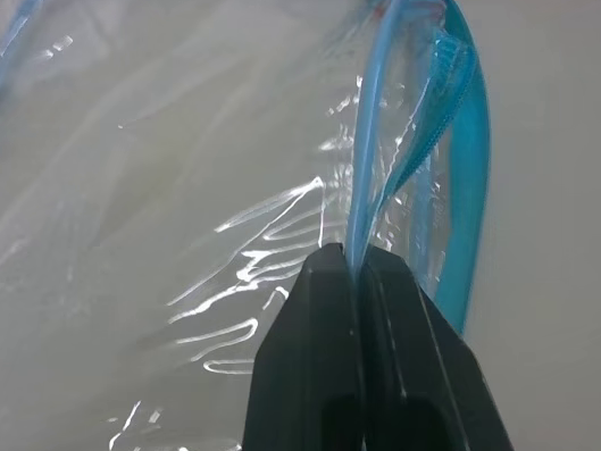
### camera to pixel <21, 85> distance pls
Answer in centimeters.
About 20.3 centimeters

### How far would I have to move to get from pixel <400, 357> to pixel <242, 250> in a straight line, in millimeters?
About 78 millimeters

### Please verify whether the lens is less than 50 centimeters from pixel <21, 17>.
Yes

